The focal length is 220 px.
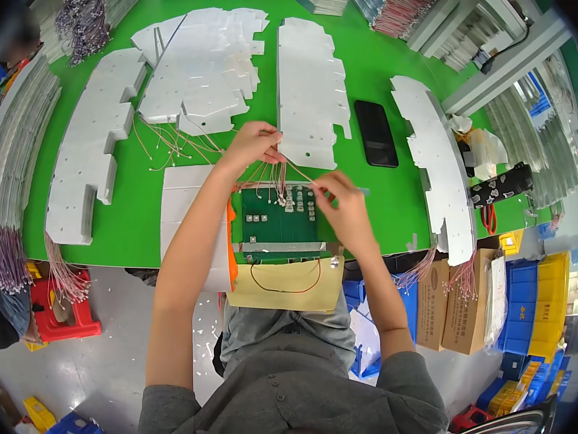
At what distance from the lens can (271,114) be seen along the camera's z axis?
1.268 feet

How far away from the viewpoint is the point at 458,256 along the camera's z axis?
35.4 centimetres

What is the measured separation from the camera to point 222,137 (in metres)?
0.360

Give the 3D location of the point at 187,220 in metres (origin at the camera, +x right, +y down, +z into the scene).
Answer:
(-0.129, 0.004, 0.262)

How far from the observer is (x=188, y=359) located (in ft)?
0.727

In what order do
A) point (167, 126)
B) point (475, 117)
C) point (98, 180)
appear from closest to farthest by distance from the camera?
point (98, 180) < point (167, 126) < point (475, 117)

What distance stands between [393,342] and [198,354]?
3.113 ft

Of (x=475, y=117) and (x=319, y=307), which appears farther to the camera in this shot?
(x=475, y=117)

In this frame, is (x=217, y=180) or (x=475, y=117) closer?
(x=217, y=180)

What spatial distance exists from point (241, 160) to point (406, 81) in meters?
0.481

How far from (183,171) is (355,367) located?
103.6cm

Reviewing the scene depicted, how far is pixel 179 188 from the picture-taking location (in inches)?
12.73

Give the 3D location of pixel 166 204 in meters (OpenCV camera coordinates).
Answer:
(-0.194, -0.020, 0.316)

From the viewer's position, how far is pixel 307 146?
36.6 centimetres

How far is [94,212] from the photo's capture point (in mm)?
286

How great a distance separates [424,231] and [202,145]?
45.9 cm

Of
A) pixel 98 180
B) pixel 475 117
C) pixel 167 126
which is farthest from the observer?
pixel 475 117

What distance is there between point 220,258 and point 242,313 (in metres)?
0.204

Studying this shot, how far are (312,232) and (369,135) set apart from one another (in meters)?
0.237

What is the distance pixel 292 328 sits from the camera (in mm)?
450

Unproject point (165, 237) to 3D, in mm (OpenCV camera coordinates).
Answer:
(-195, 32, 314)

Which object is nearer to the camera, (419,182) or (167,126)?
(167,126)

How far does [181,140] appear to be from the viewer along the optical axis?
13.61 inches
